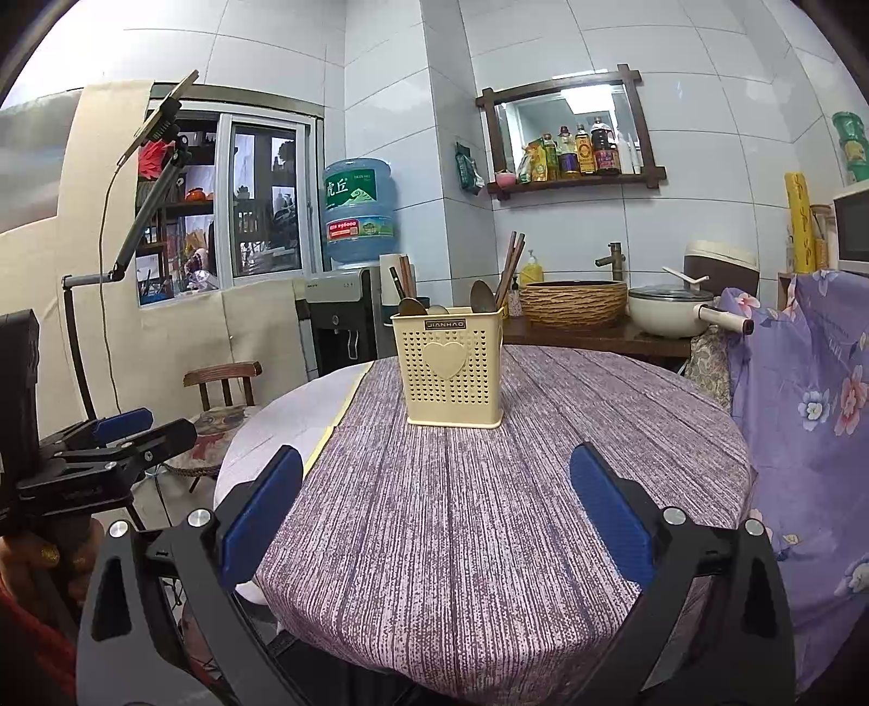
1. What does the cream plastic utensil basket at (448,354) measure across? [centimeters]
Something like 13.2cm.
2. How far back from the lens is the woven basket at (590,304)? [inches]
Estimated at 35.4in.
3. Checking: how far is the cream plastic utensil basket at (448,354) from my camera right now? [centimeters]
Roughly 42.1cm.
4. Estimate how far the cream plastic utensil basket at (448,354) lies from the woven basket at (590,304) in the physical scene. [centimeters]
Somewhere around 66.1cm.
